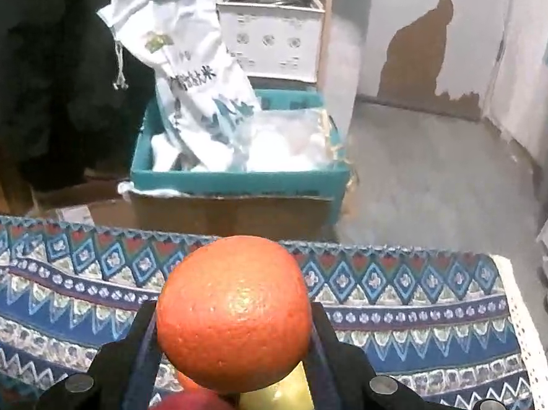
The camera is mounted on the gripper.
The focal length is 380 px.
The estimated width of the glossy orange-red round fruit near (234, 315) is 0.04 m.
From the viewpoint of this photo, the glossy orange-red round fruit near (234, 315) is 0.09 m away.
